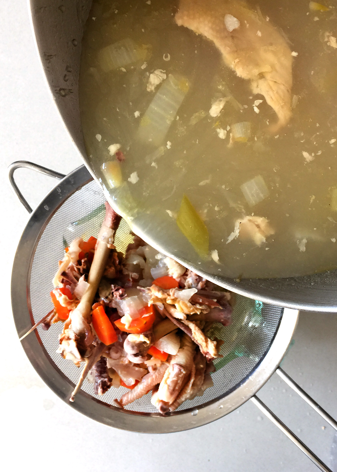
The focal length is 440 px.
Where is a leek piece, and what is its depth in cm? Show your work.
Location: (162, 110)
Edge pixels: (145, 141), (180, 77)
Apparent size = sqrt((180 - 145)^2 + (141 - 77)^2) = 73 px
Actual size ≈ 4.0 cm
Depth = focal length * actual size / apparent size = 440 * 4.0 / 73 = 24.1 cm
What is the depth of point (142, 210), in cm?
23.7
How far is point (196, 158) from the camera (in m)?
0.24
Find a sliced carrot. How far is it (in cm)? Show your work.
Location: (139, 321)
Edge pixels: (120, 330), (155, 314)
Apparent size = sqrt((155 - 120)^2 + (330 - 314)^2) = 38 px
Actual size ≈ 2.7 cm
Depth = focal length * actual size / apparent size = 440 * 2.7 / 38 = 31.3 cm
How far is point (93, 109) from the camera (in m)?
0.24
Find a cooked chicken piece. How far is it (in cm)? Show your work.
Location: (81, 313)
Edge pixels: (70, 358), (113, 210)
Apparent size = sqrt((113 - 70)^2 + (358 - 210)^2) = 154 px
Actual size ≈ 11.0 cm
Depth = focal length * actual size / apparent size = 440 * 11.0 / 154 = 31.4 cm
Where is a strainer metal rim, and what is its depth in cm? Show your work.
Location: (87, 399)
Edge pixels: (13, 262), (226, 413)
Apparent size = sqrt((226 - 13)^2 + (413 - 262)^2) = 261 px
Actual size ≈ 20.4 cm
Depth = focal length * actual size / apparent size = 440 * 20.4 / 261 = 34.4 cm
